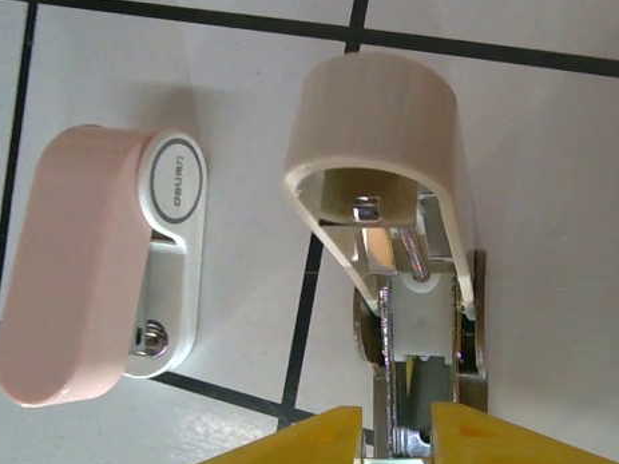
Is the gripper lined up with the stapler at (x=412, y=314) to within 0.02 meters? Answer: yes
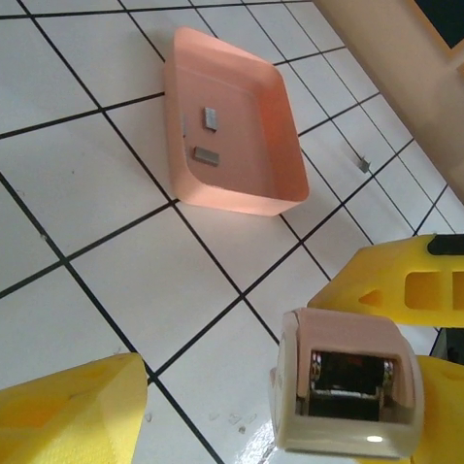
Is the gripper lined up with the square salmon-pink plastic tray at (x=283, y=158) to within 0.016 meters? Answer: no
